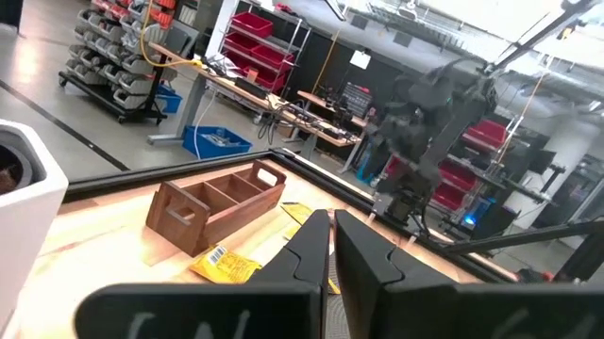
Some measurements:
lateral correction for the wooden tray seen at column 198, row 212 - left
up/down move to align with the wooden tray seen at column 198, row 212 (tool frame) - down 4.2 inches
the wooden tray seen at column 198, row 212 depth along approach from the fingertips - 8.5 inches
